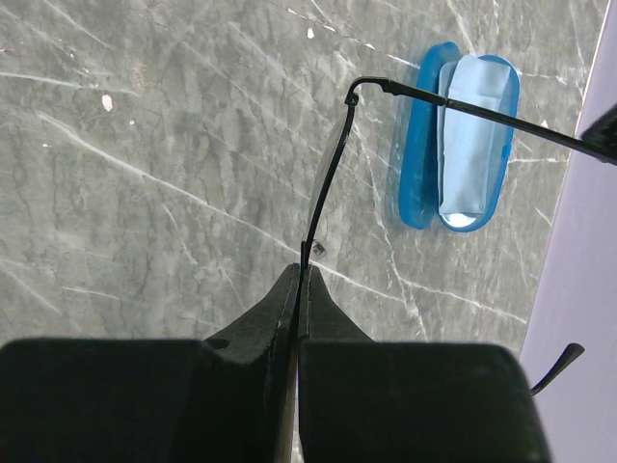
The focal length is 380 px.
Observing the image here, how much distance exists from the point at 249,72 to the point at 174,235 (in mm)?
116

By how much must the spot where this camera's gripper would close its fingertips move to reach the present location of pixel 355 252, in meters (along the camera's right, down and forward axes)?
(0.040, 0.002, 0.185)

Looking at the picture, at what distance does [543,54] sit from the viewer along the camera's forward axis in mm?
438

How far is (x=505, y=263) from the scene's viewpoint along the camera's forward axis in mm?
492

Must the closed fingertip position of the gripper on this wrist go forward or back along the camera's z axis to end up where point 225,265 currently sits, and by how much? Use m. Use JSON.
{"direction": "forward", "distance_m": 0.117}

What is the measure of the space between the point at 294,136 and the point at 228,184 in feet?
0.200

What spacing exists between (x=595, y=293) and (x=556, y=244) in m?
0.083

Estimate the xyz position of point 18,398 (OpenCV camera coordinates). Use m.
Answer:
(-0.024, 0.014, 0.031)

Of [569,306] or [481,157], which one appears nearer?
[481,157]

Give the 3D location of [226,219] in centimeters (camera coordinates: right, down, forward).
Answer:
(-6.1, -0.7, 25.9)

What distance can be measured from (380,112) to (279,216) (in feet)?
0.408

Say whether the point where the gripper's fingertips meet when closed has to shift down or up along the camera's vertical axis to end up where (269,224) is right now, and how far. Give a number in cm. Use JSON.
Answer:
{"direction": "up", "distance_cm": 2.2}

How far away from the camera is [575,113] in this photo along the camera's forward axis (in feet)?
1.679

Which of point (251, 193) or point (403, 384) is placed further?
point (251, 193)

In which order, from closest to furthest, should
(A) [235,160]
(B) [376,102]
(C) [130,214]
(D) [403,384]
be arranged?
(D) [403,384] → (C) [130,214] → (A) [235,160] → (B) [376,102]

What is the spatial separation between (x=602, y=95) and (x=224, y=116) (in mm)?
562

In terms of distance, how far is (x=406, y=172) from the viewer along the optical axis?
339mm

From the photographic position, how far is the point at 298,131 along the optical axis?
0.906 feet

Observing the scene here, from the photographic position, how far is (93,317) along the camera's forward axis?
22.5 centimetres

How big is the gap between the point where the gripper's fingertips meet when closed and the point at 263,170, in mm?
136

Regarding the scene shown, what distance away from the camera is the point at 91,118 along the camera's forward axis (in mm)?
202

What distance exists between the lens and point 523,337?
571 mm

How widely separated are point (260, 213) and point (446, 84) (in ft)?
0.678

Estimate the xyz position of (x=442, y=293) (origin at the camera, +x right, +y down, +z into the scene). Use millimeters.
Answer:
(141, 72, 423)

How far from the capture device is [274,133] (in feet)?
0.872

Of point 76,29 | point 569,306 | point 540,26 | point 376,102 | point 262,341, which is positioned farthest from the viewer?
point 569,306

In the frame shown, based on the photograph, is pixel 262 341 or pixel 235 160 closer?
pixel 262 341
